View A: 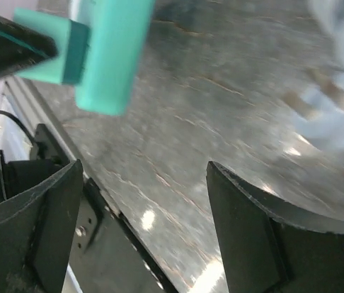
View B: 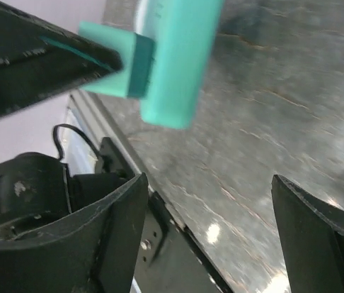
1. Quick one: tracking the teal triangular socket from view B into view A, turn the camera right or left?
Left
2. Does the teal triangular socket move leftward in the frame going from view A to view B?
No
